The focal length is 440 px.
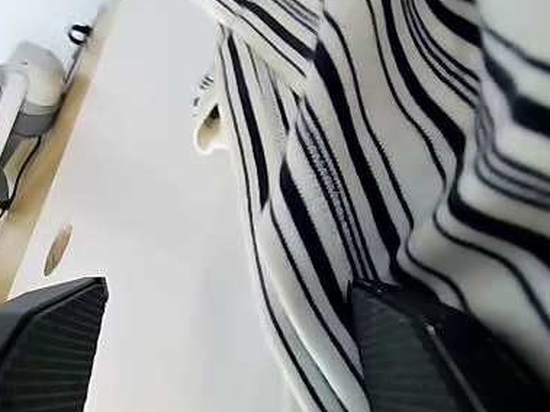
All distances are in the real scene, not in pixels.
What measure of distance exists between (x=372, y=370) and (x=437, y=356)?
0.022 meters

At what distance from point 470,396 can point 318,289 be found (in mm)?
48

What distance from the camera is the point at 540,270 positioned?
0.231 ft

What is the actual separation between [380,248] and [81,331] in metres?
0.067

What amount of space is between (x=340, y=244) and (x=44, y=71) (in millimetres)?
676

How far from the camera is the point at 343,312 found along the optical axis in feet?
0.321

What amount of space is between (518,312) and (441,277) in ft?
0.052

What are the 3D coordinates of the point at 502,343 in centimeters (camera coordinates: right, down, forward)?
(3.6, 2.2, 7.1)

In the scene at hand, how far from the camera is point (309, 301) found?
4.00 inches

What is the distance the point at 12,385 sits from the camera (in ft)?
0.187

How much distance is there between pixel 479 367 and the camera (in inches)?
2.41

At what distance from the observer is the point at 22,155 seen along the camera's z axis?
2.232 feet

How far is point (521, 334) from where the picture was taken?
6.9 centimetres

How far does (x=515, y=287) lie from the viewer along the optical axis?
0.072m

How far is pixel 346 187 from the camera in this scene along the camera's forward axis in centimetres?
11.4

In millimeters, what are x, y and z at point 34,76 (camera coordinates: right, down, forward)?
(-349, -187, 641)

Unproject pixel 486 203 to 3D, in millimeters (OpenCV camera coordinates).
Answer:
(36, 0, 80)
